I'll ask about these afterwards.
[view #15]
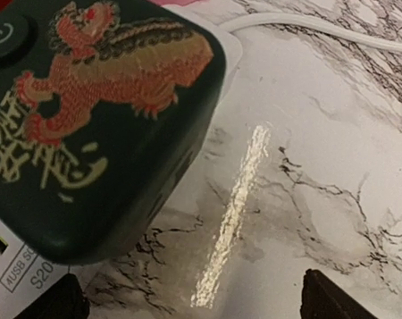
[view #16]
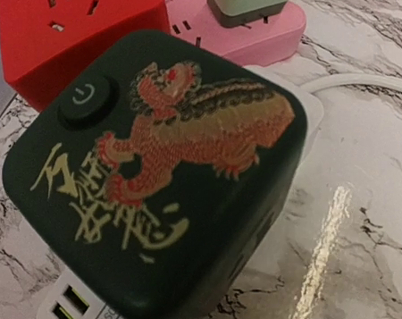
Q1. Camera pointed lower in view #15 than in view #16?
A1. yes

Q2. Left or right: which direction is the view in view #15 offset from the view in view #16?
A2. right

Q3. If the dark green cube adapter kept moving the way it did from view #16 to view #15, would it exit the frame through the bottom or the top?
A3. the top

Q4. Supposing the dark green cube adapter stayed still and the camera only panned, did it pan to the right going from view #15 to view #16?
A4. no

